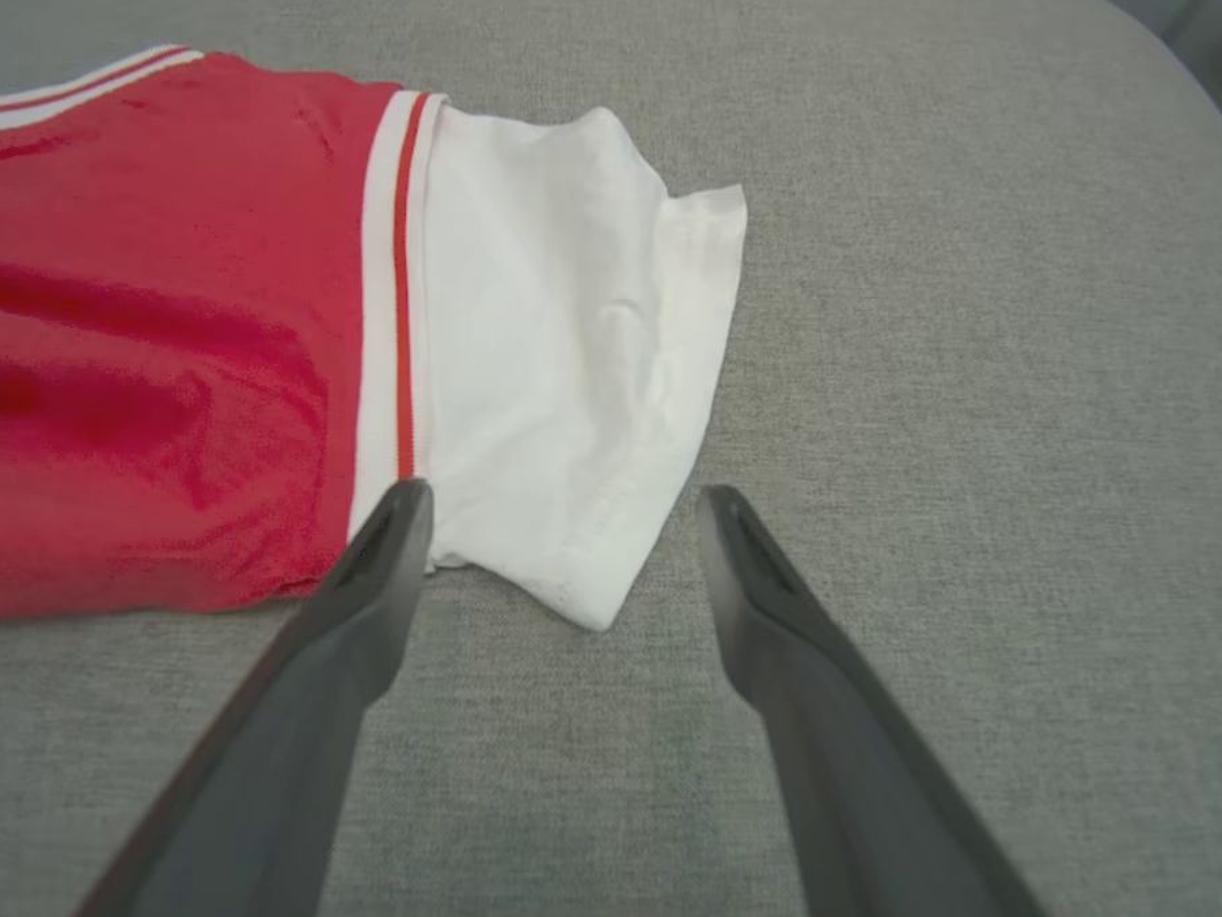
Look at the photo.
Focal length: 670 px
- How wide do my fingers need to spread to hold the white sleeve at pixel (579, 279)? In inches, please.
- Maybe 3.0in.
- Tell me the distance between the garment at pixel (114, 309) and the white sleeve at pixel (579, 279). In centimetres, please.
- 12.0cm
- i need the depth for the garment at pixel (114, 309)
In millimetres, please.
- I'd say 167mm.
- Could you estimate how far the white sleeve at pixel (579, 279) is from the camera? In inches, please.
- Roughly 7.2in from the viewpoint.
